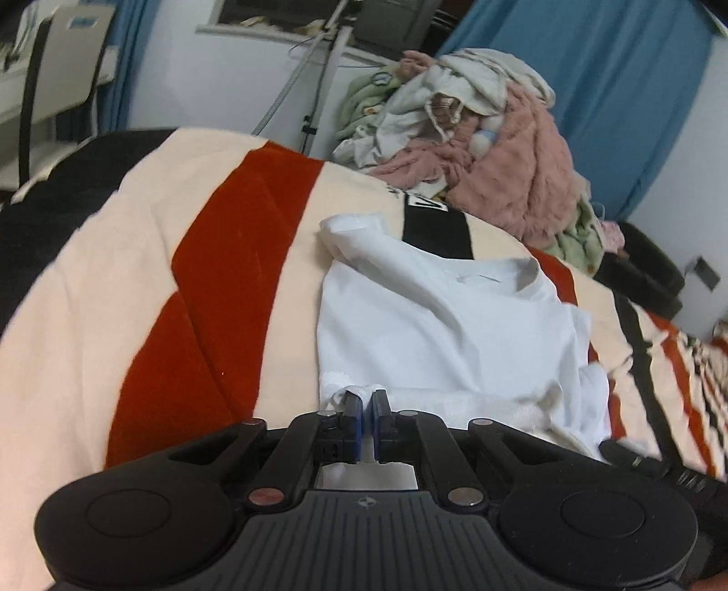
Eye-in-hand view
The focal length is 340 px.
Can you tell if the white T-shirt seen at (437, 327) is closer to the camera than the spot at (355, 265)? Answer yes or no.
Yes
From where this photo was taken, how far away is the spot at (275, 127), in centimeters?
The spot at (275, 127) sits about 112.4 centimeters away.
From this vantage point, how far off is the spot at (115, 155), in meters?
Depth: 0.244 meters.
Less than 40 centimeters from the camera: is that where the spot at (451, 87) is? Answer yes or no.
No
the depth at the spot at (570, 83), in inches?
I'd say 41.8 inches.
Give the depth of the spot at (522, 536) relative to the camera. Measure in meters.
Around 0.046 meters.
